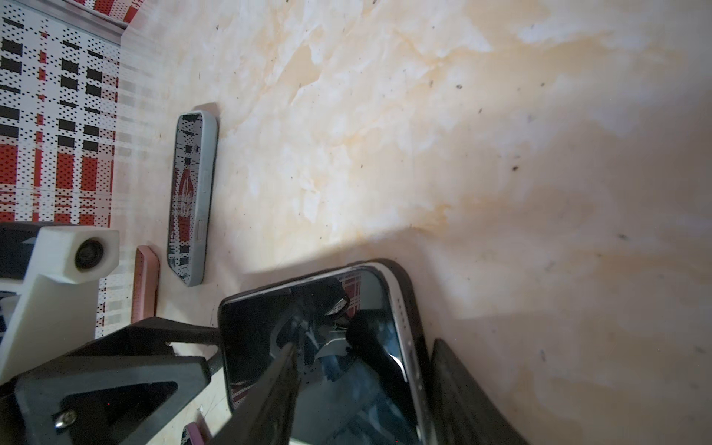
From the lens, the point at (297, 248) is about 0.15 metres away.
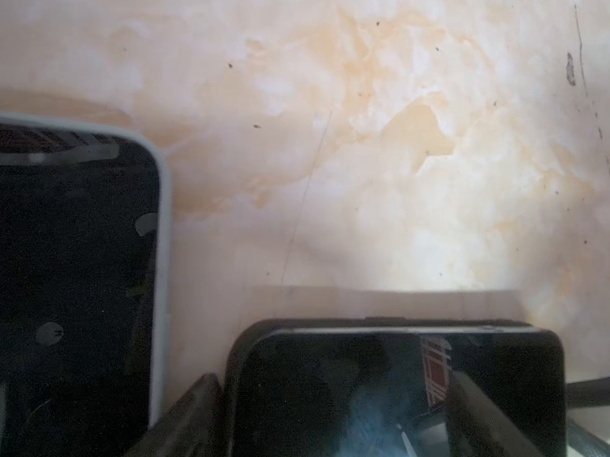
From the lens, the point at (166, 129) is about 0.10 metres away.
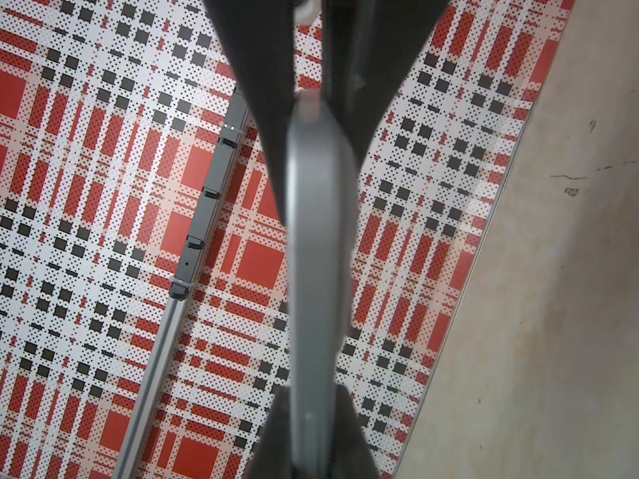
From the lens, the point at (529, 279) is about 0.42 metres away.
